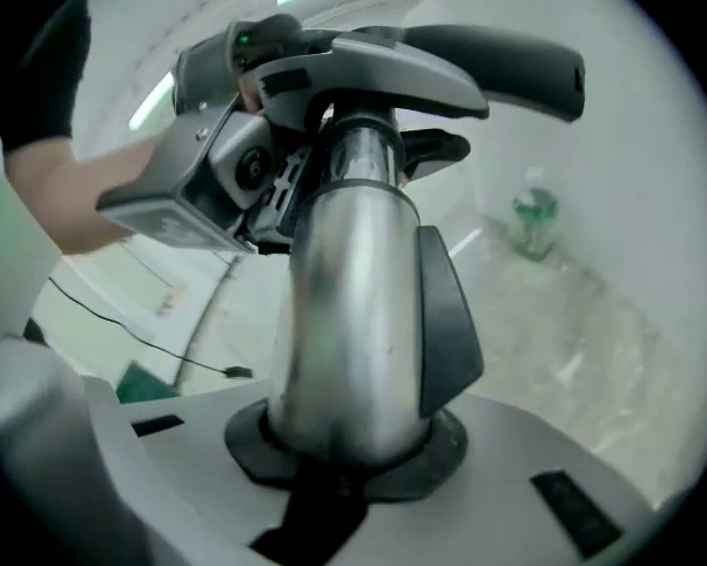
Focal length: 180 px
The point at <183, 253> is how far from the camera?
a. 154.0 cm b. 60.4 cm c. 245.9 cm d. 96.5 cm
c
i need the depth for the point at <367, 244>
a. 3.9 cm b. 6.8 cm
b
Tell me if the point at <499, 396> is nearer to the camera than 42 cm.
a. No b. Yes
b
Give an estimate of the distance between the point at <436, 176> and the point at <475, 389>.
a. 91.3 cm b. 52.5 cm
a
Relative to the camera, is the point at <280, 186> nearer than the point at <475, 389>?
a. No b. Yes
b
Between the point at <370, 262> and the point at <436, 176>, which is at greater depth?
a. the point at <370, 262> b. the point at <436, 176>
b
